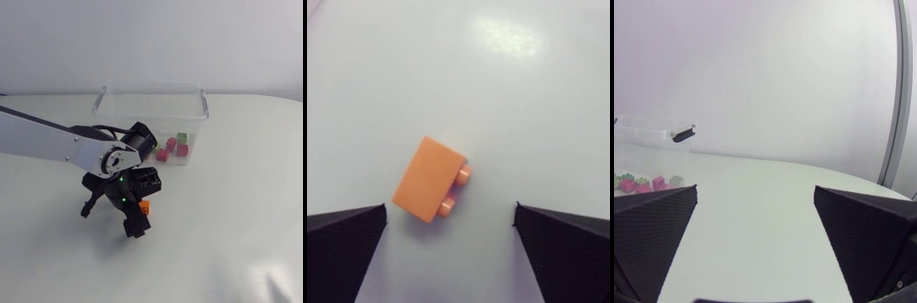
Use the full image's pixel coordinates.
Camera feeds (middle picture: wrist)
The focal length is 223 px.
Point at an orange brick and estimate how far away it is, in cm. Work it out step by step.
Pixel: (430, 179)
Opposite edges: (415, 217), (450, 149)
Size in the image = sqrt((450 - 415)**2 + (217 - 149)**2) = 76 px
True size ~ 3.3 cm
Distance = focal length * true size / size in the image = 223 * 3.3 / 76 = 9.7 cm
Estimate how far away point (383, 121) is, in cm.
12.4
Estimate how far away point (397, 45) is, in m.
0.127
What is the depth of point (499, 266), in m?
0.112
